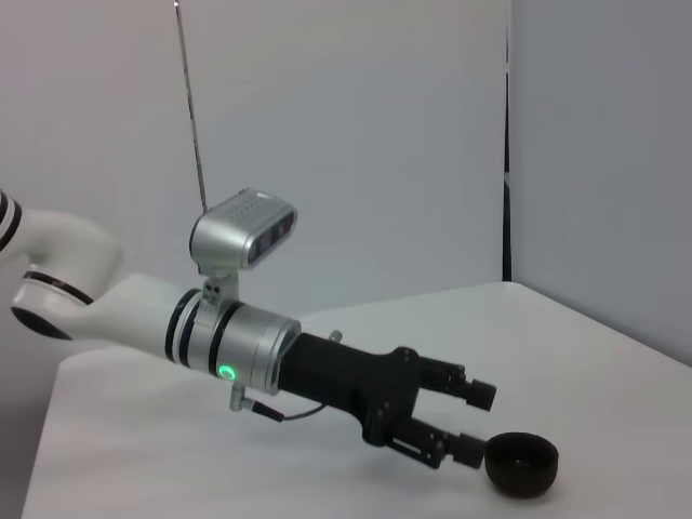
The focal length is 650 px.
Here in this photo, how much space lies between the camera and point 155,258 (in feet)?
2.55

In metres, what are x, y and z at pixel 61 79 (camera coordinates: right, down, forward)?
(-0.304, -0.189, 0.688)

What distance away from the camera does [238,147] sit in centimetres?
76.8

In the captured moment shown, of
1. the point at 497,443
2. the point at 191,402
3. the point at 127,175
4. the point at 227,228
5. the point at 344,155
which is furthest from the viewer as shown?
the point at 344,155

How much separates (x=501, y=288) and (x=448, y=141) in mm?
222

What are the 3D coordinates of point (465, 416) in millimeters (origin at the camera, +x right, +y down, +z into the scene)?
(99, 138, 580)

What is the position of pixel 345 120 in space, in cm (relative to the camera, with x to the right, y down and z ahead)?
(-0.9, -17.2, 80.0)

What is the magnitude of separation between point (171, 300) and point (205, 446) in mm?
151

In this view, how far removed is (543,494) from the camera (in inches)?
18.56

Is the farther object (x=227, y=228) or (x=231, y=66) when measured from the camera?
(x=231, y=66)

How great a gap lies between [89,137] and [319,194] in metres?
0.27

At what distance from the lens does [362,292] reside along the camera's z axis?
0.88 meters

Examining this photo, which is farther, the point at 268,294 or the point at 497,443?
the point at 268,294

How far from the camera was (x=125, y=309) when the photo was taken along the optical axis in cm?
47.5

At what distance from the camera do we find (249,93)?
0.75 metres

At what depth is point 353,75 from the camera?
78.7cm

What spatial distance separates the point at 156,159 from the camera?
0.74 m

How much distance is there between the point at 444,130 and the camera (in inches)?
33.38

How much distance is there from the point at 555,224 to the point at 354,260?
26.2 cm

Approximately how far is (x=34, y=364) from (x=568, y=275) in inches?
25.58

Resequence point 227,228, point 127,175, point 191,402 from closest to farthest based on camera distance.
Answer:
1. point 227,228
2. point 191,402
3. point 127,175

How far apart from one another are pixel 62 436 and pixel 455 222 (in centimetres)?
54.3

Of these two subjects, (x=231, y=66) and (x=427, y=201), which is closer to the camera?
(x=231, y=66)
